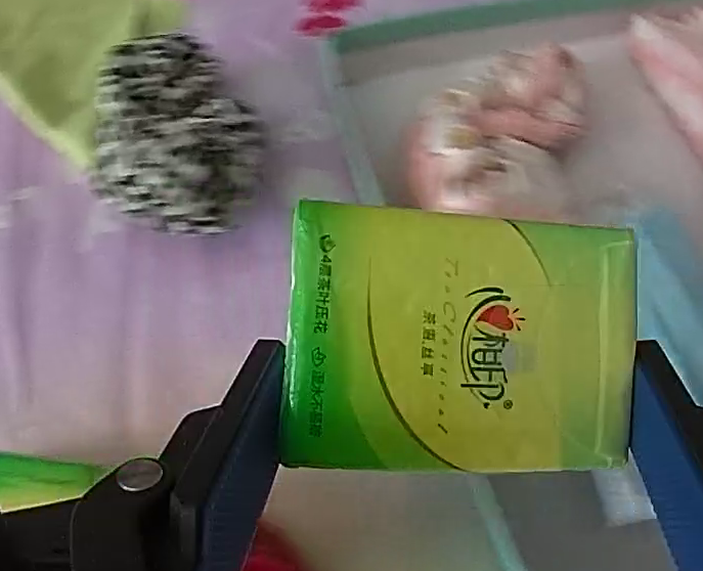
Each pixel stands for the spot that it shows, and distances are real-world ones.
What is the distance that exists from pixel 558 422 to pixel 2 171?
234 millimetres

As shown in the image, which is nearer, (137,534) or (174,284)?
(137,534)

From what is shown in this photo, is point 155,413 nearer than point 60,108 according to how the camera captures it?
Yes

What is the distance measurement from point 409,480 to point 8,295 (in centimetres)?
15.5

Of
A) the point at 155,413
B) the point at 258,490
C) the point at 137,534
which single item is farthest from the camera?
the point at 155,413

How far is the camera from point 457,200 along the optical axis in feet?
0.610

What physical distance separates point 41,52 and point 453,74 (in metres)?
0.194

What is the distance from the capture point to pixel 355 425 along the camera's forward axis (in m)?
0.104

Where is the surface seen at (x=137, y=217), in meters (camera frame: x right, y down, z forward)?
(-0.080, -0.023, 0.224)

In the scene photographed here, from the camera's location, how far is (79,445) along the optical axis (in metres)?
0.188

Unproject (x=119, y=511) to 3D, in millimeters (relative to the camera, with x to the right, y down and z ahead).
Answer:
(-31, 30, 75)

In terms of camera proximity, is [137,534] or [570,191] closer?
[137,534]

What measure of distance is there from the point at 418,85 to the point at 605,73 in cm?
8.5

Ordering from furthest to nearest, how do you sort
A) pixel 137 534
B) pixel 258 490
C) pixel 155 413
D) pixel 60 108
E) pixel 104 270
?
1. pixel 60 108
2. pixel 104 270
3. pixel 155 413
4. pixel 258 490
5. pixel 137 534

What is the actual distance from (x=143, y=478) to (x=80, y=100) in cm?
21.2

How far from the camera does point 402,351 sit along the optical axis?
4.11 inches

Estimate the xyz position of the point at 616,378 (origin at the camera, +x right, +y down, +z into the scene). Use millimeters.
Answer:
(46, 17, 103)

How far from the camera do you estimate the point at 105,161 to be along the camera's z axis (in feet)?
0.636

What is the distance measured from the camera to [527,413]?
0.103 metres

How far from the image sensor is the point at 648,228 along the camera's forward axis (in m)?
0.181

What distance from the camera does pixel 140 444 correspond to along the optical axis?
0.189 meters

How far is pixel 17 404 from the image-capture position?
0.632ft
